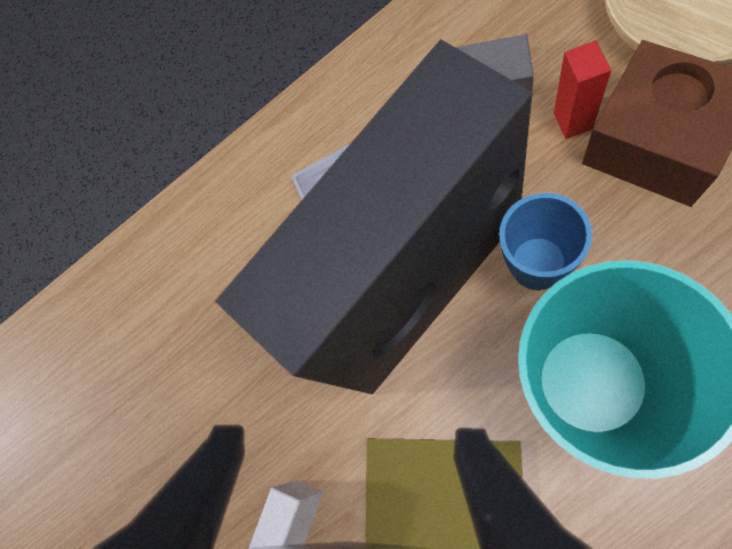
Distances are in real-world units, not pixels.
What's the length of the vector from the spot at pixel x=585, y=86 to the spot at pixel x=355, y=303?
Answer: 18.9 cm
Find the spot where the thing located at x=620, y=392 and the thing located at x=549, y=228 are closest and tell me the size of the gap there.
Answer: 1.4 cm
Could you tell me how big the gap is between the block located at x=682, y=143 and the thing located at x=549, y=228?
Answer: 5.0 cm
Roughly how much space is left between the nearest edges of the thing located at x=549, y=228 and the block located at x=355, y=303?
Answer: 0.4 cm
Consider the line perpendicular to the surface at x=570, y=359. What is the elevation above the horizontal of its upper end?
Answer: 90°
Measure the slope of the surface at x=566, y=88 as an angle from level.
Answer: 90°
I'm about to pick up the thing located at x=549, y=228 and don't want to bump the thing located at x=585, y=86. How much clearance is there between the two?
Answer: 6.3 cm
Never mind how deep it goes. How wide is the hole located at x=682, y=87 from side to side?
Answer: 3.1 cm
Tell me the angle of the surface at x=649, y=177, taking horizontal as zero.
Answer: 90°
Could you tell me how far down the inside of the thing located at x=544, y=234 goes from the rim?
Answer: 5.1 cm
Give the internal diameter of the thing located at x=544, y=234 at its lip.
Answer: 4.0 cm
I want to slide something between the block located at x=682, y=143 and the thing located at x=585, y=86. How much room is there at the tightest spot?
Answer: 0.4 cm
